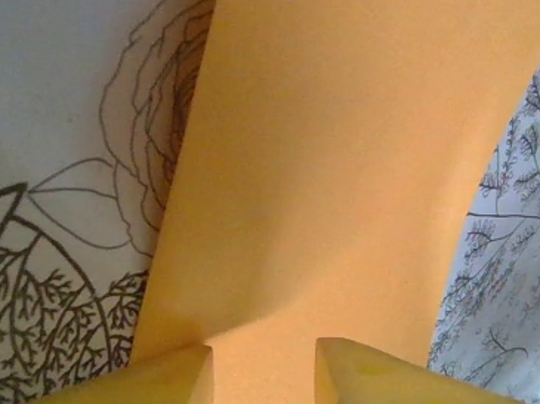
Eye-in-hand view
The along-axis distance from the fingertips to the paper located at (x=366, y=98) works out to 0.8 inches.
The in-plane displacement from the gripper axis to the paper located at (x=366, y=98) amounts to 0.7 inches right and 1.5 inches up.
